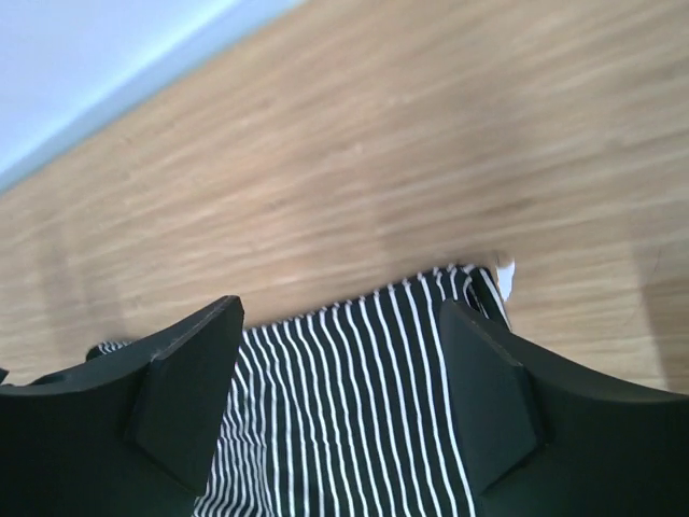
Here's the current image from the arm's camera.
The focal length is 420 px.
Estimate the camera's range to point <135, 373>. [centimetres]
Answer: 8.1 centimeters
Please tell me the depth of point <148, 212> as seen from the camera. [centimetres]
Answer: 35.7 centimeters
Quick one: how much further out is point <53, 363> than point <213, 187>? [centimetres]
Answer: 14.2 centimeters
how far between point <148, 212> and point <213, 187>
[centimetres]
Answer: 8.2 centimeters
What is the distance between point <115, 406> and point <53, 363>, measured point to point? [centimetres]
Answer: 48.6 centimeters
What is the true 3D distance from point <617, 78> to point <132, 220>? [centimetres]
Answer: 36.1 centimeters
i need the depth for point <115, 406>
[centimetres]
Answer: 7.2 centimeters
